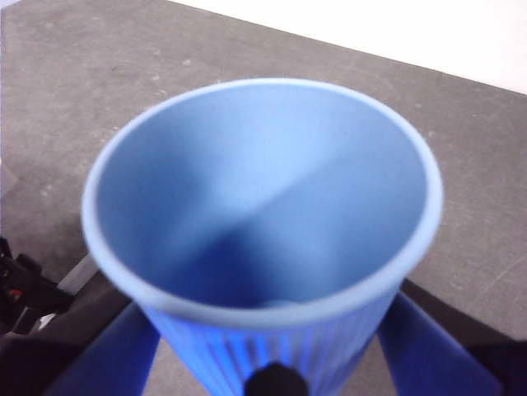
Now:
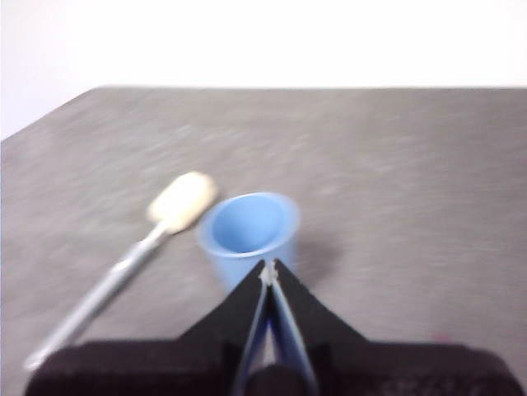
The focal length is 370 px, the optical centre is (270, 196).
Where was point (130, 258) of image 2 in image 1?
hidden
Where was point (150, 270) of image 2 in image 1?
hidden
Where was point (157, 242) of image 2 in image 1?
hidden
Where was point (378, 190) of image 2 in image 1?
hidden
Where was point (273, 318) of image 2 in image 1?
on the gripper
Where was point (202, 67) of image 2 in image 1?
out of view
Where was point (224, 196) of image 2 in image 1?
hidden
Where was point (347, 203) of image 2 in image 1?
hidden
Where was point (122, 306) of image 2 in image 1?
hidden
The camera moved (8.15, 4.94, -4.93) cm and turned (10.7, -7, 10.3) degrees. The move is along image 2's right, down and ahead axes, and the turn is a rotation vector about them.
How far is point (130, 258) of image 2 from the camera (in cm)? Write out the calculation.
Same point in image 1: hidden, so can't triangulate
Depth by eye ~ 44.2 cm
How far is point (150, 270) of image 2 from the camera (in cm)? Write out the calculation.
Same point in image 1: hidden, so can't triangulate
Depth by eye ~ 44.7 cm
